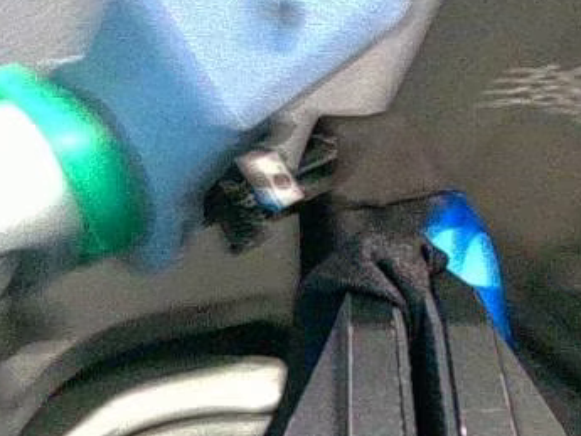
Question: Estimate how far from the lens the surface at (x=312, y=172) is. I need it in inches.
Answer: Depth: 5 in.

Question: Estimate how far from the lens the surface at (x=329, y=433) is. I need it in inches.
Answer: Depth: 3 in.

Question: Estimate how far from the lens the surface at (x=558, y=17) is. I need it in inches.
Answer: Depth: 15 in.

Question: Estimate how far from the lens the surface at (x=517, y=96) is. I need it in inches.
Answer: Depth: 15 in.

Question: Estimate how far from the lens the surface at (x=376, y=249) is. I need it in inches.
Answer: Depth: 4 in.

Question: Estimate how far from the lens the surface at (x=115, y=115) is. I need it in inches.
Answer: Depth: 6 in.

